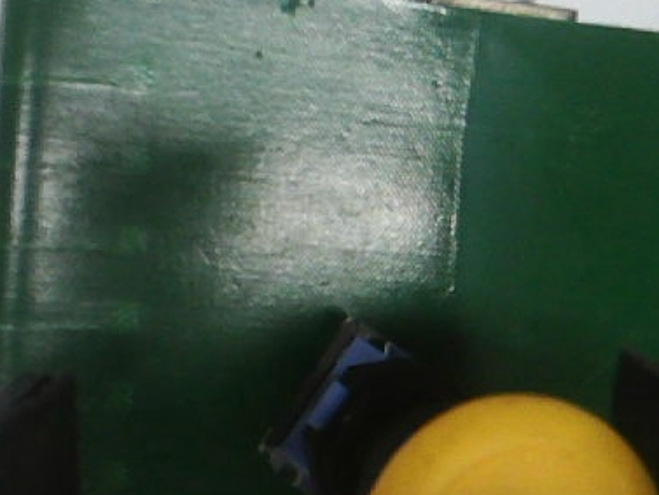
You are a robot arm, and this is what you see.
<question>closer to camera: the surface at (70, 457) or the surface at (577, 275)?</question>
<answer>surface at (70, 457)</answer>
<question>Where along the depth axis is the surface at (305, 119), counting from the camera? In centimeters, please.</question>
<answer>16.5</answer>
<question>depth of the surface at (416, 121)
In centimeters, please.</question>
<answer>16.9</answer>
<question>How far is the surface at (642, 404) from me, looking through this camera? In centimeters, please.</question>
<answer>10.8</answer>
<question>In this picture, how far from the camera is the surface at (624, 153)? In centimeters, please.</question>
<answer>17.6</answer>
